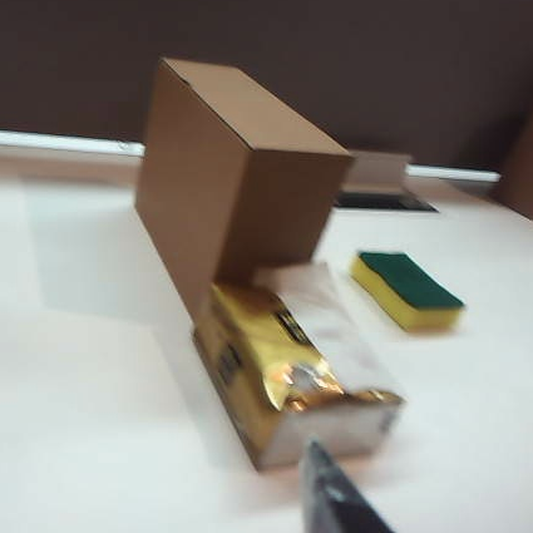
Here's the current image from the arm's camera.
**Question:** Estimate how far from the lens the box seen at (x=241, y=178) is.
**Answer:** Around 41.4 cm.

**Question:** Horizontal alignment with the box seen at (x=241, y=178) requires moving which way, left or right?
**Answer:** Right, judging by the image.

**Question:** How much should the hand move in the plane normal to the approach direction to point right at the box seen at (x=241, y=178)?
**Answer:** It's 4.4 cm to the right and 8.6 cm down.

